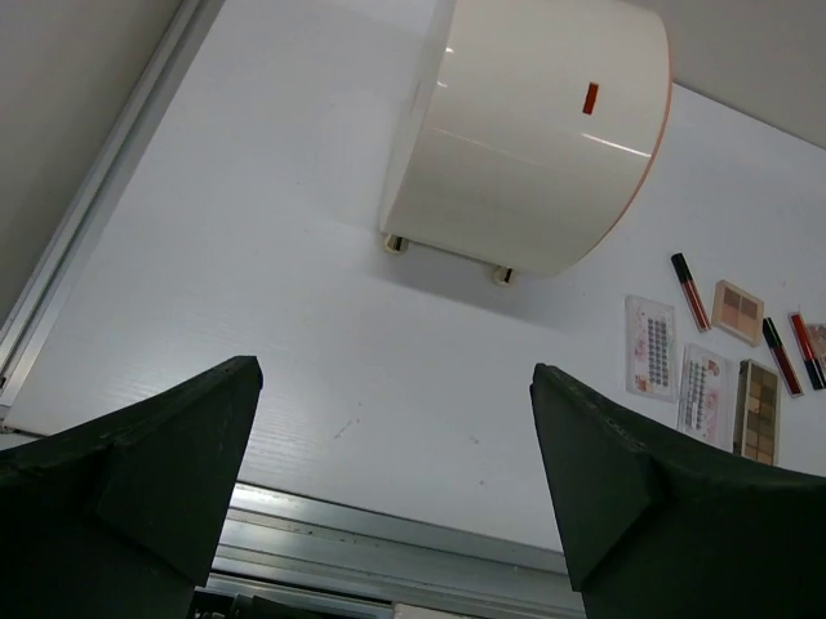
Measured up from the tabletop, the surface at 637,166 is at 0.228 m.
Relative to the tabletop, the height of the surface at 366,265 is 0.000 m.
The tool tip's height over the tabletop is 0.330 m.
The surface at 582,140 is 0.229 m above the tabletop.
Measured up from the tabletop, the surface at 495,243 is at 0.122 m.
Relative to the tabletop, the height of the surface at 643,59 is 0.255 m.
